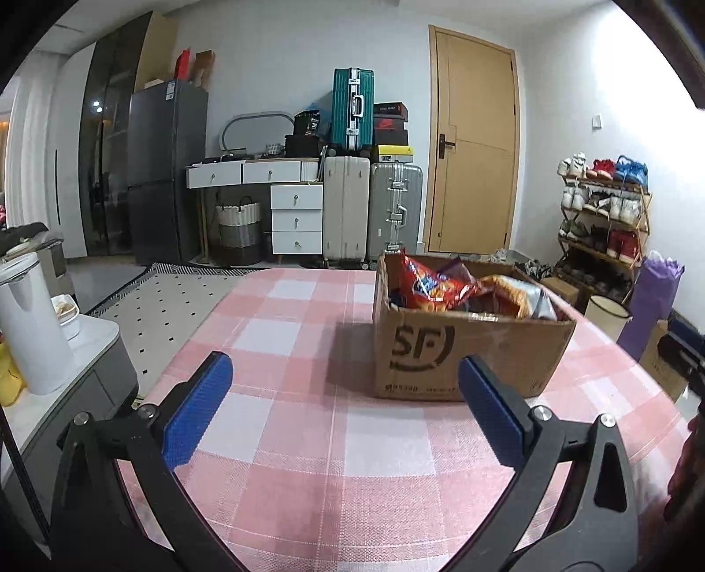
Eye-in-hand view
I want to know how far the pink-and-white checked tablecloth seen at (287, 335) is from the camera. Answer 'unknown' if you can't see it. Answer: The range from the camera to the pink-and-white checked tablecloth seen at (287, 335) is 36.5 cm.
Who's closer to the camera, the spot at pixel (184, 325) or the spot at pixel (224, 265)? Answer: The nearer to the camera, of the spot at pixel (184, 325) and the spot at pixel (224, 265), is the spot at pixel (184, 325).
